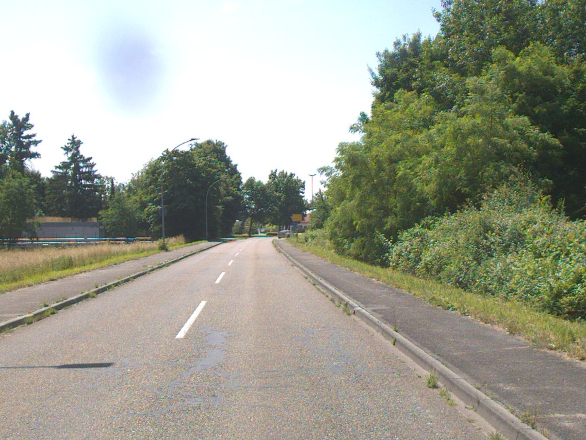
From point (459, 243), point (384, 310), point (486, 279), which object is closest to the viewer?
point (384, 310)

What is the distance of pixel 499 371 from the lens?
8086 millimetres

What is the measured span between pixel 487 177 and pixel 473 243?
1089 cm

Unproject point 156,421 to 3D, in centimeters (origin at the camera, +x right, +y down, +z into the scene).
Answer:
(-110, 155, 628)

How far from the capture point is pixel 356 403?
6.98m

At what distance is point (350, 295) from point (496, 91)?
17.2m

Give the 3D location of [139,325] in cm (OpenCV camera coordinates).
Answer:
(-252, 166, 1284)

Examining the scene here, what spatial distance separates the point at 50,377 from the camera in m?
8.19

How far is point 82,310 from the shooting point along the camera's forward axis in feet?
52.1

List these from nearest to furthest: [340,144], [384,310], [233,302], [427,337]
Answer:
[427,337] → [384,310] → [233,302] → [340,144]

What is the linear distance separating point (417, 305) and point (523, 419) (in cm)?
905

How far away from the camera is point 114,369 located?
8.68m

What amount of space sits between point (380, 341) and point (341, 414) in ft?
14.7

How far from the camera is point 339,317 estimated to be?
550 inches

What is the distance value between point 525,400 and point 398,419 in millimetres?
1186

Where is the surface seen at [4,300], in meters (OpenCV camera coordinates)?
(-6.32, 1.69, 16.99)

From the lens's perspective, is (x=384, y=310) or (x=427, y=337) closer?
(x=427, y=337)

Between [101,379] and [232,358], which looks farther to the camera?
[232,358]

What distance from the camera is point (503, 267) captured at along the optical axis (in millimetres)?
20005

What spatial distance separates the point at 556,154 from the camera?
38.4 metres

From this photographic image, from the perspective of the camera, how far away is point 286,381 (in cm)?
804

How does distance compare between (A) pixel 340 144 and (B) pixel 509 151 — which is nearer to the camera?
(B) pixel 509 151

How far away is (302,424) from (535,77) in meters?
33.2
